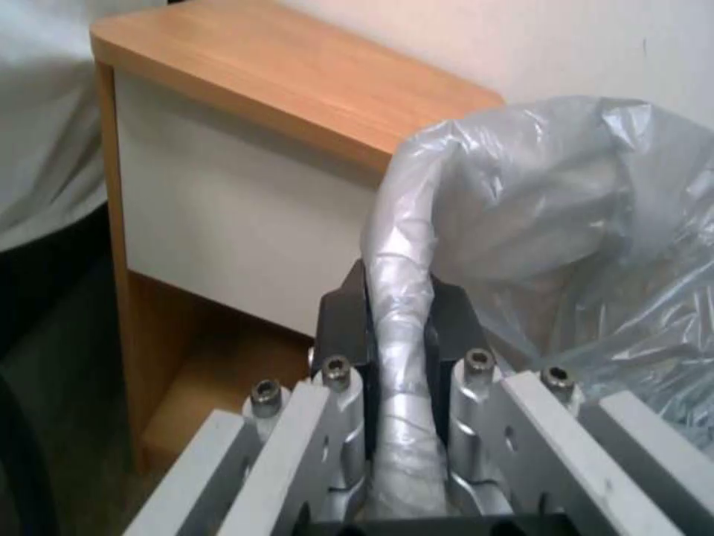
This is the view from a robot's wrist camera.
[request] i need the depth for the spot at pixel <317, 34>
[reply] about 44 centimeters
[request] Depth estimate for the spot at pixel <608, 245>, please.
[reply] about 16 centimeters
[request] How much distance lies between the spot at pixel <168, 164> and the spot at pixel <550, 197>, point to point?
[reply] about 28 centimeters
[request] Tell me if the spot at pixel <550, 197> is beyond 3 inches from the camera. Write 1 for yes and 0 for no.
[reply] 1
